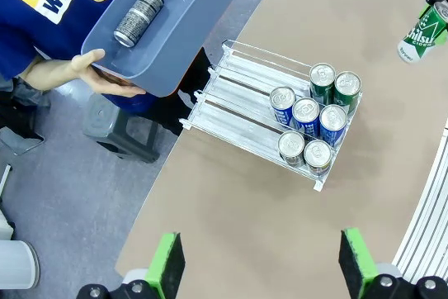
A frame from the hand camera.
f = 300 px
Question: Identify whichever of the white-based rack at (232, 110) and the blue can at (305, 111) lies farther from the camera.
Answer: Of the pair the white-based rack at (232, 110) and the blue can at (305, 111), the one farther out is the white-based rack.

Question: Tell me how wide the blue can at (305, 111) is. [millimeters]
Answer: The true width of the blue can at (305, 111) is 46 mm.

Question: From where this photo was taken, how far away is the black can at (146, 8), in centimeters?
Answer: The camera is separated from the black can at (146, 8) by 53.6 cm.

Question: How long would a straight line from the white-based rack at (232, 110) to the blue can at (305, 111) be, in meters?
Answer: As the crow flies, the white-based rack at (232, 110) to the blue can at (305, 111) is 0.240 m.

